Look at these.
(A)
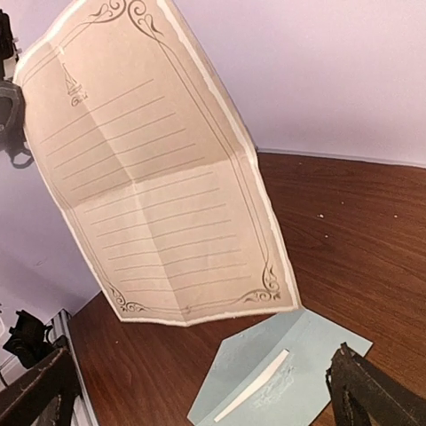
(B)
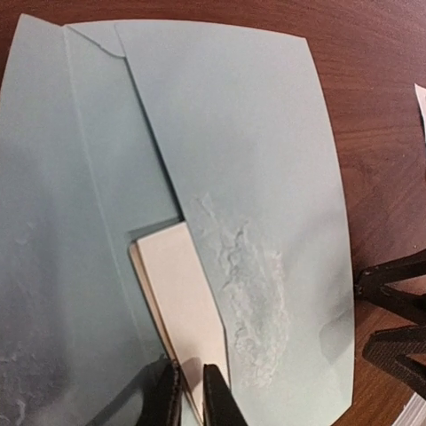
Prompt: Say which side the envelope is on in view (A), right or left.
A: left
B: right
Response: B

